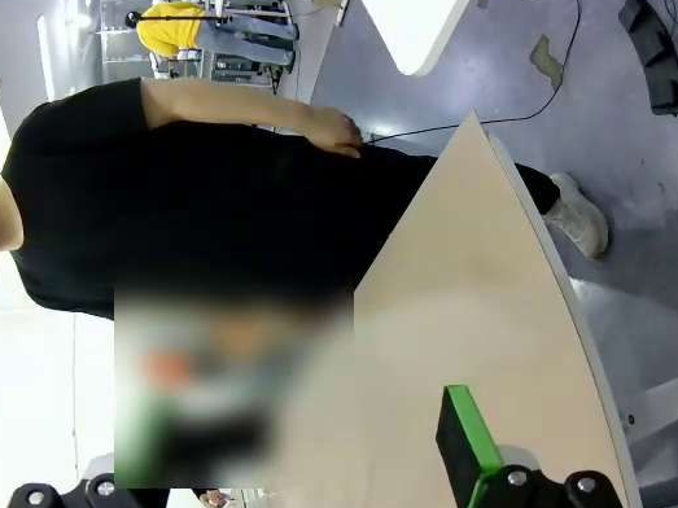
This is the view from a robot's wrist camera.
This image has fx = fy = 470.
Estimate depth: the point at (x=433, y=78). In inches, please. 81.6 in
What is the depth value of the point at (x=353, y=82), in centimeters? 295.8 cm
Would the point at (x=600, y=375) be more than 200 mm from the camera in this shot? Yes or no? Yes
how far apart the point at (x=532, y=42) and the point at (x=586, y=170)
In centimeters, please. 52.0 cm
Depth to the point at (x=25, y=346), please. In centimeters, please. 480.2 cm
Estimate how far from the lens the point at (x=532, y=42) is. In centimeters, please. 145.2 cm
